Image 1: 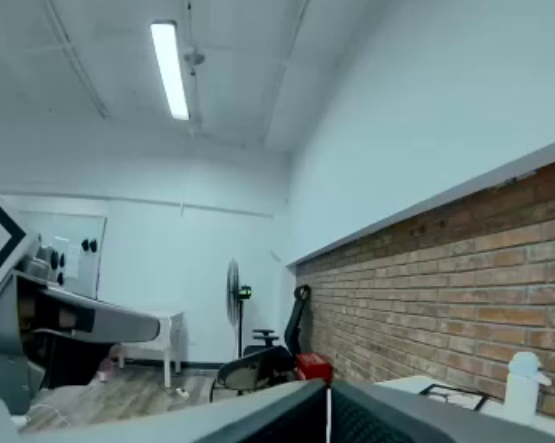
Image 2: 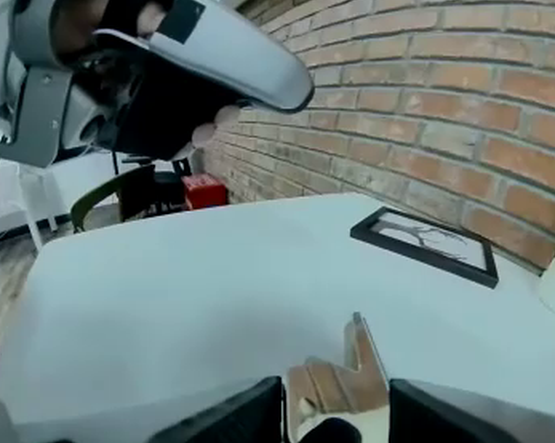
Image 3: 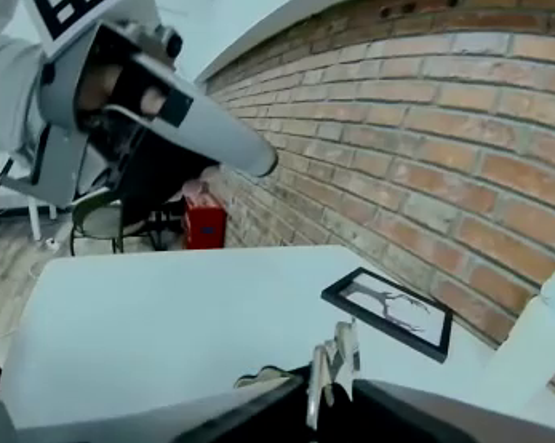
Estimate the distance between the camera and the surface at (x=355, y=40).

59 cm

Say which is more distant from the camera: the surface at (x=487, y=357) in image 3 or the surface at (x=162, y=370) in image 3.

the surface at (x=487, y=357) in image 3

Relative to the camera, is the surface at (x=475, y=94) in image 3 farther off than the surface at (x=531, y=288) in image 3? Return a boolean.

true

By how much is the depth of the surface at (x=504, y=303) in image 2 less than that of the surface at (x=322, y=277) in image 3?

23 cm

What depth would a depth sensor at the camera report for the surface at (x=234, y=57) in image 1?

218 cm

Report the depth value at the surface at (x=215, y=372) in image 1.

272 cm

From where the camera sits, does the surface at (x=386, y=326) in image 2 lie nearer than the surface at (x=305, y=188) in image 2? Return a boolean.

true

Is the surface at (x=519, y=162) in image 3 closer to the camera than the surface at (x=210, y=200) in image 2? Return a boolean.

true

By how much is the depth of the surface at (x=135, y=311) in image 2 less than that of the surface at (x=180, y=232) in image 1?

304 cm

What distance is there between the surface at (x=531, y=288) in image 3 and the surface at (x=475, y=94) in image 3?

34 cm

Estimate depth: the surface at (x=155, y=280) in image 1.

302 cm

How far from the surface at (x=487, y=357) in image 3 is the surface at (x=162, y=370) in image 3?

43 cm

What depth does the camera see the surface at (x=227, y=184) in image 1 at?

352 cm

